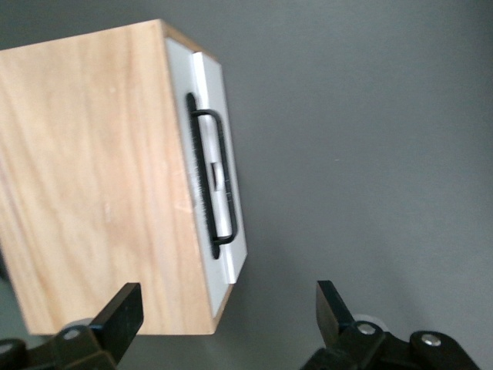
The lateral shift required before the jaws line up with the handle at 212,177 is 1.5 in left.
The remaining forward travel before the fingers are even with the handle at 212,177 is 9.1 in.
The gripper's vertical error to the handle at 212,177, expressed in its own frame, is 2.2 in up.
